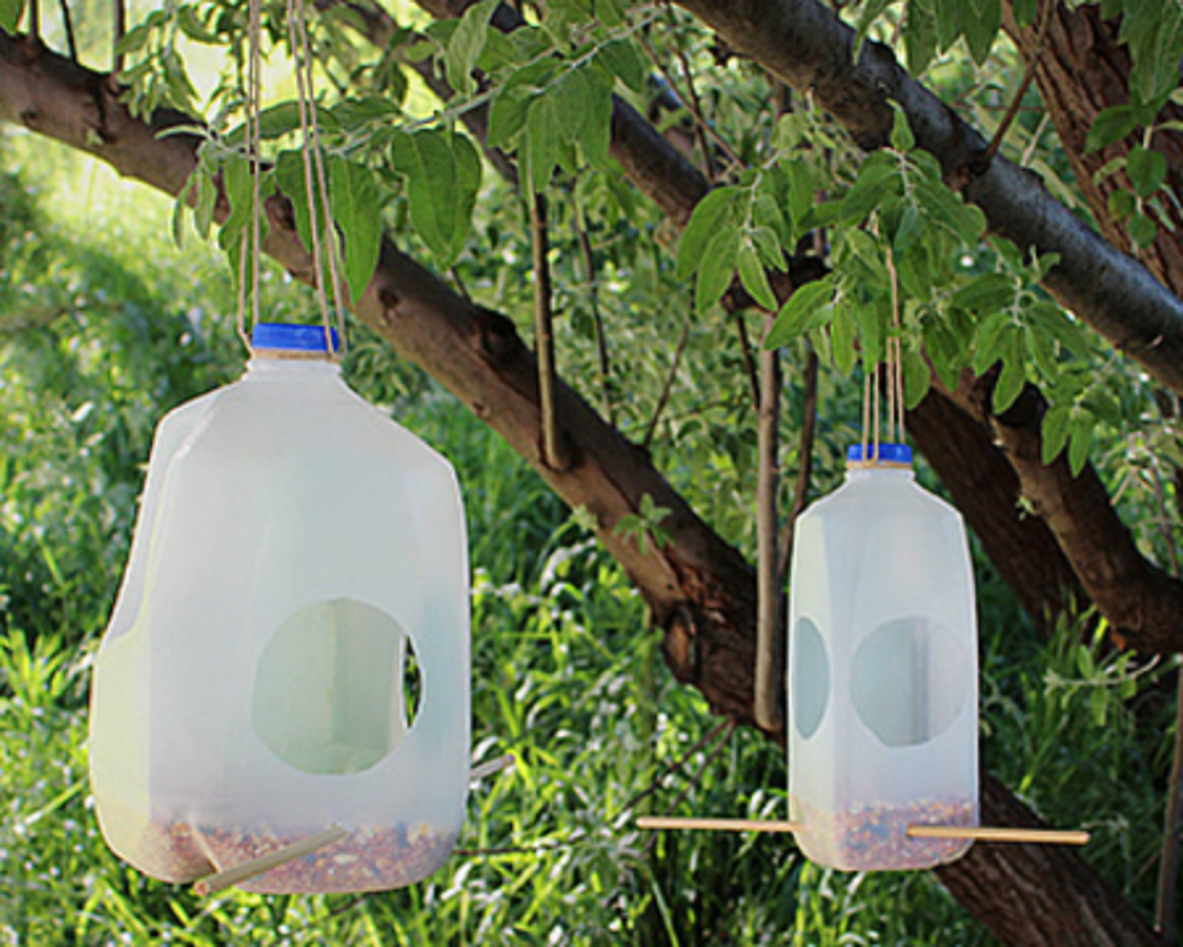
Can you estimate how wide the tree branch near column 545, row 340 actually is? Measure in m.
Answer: about 0.014 m
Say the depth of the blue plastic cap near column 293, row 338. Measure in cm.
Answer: about 106.5 cm
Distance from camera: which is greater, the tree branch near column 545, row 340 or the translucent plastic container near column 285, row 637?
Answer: the tree branch
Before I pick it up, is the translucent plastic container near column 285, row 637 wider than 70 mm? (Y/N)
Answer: Y
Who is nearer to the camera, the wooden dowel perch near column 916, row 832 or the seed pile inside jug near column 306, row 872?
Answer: the seed pile inside jug
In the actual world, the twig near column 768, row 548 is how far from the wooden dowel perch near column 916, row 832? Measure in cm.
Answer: about 44.9 cm
